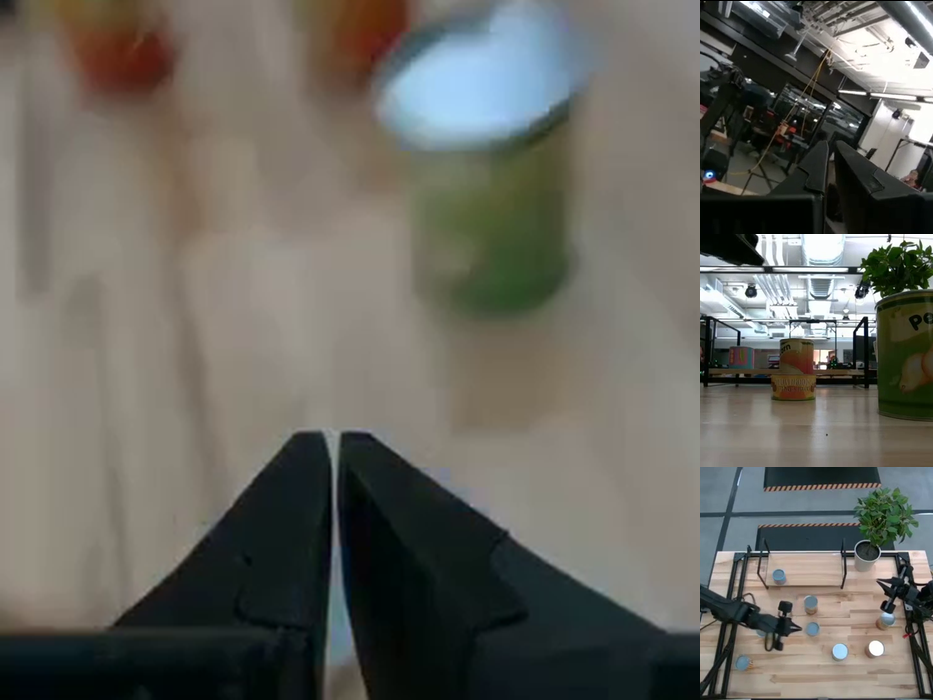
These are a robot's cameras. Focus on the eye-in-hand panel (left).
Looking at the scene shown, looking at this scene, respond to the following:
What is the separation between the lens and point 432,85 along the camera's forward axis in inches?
10.66

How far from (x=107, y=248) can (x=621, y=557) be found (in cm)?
27.0

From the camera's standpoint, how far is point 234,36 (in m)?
0.472

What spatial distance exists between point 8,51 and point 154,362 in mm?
302

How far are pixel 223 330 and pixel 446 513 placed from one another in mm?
279

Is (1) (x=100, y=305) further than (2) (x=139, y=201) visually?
No

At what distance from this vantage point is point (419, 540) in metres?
0.074

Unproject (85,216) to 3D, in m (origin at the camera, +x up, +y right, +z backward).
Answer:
(0.071, -0.140, -0.410)

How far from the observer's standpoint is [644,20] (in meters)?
0.411

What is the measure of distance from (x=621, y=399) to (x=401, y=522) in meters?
0.242

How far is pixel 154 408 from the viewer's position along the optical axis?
336mm

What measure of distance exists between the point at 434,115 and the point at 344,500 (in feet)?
0.652

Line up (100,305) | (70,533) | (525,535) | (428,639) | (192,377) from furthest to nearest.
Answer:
(100,305) > (192,377) > (70,533) > (525,535) > (428,639)

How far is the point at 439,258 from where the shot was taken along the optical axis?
1.026 feet

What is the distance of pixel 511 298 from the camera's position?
1.046ft

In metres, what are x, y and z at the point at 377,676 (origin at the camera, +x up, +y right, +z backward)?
(-0.033, 0.003, -0.083)

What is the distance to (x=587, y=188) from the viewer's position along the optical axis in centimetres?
35.8

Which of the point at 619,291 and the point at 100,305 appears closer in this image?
the point at 619,291

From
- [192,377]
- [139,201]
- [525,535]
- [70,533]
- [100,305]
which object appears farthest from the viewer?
[139,201]

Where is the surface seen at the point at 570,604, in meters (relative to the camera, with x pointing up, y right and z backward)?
(-0.020, 0.017, -0.064)

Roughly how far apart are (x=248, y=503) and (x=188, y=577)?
16 millimetres

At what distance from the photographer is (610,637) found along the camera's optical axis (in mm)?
59

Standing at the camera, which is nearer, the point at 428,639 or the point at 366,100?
the point at 428,639
